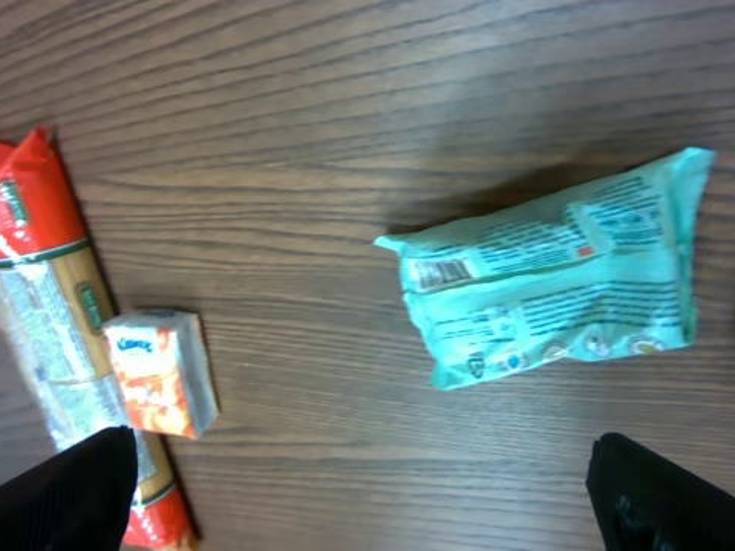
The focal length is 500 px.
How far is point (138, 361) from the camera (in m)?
0.282
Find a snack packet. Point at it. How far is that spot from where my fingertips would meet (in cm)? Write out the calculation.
Where the fingertips would meet: pixel (365, 455), depth ≈ 9.5 cm
Snack packet: pixel (545, 282), depth ≈ 19.9 cm
Ahead = object depth - fingertip depth = 19.9 - 9.5 = 10.4 cm
Right of the fingertips ≈ 7.2 cm
Down from the fingertips ≈ -3.1 cm
Distance = √(ahead² + right² + down²) = √(10.4² + 7.2² + (-3.1)²) = 13.0 cm
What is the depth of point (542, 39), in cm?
18.8
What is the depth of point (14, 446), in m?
0.414
